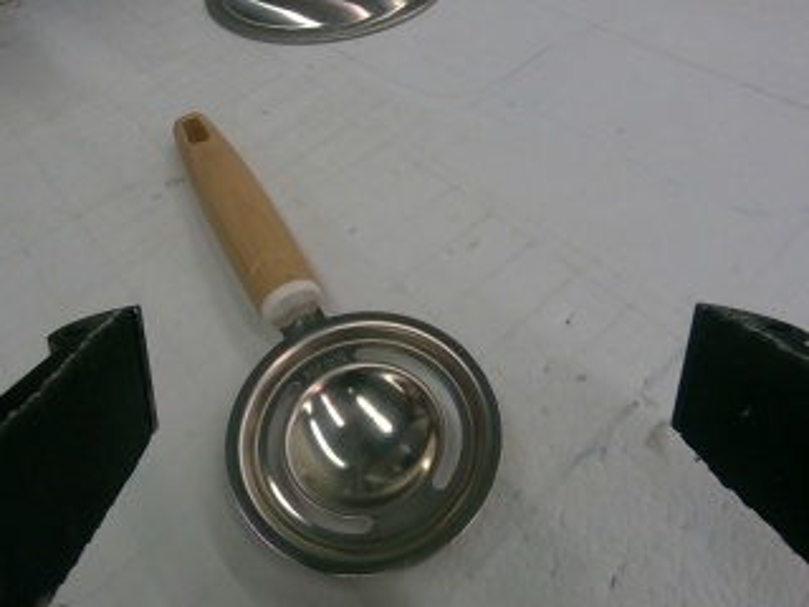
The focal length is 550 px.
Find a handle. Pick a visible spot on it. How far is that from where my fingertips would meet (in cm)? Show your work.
Where the fingertips would meet: at (396, 335), depth ≈ 11.2 cm
Handle: at (269, 264), depth ≈ 17.3 cm
Ahead = object depth - fingertip depth = 17.3 - 11.2 = 6.1 cm
Right of the fingertips ≈ -3.5 cm
Down from the fingertips ≈ -1.9 cm
Total distance = √(ahead² + right² + down²) = √(6.1² + (-3.5)² + (-1.9)²) = 7.3 cm
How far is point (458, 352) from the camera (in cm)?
15.9
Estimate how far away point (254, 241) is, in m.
0.18
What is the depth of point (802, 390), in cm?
7.0
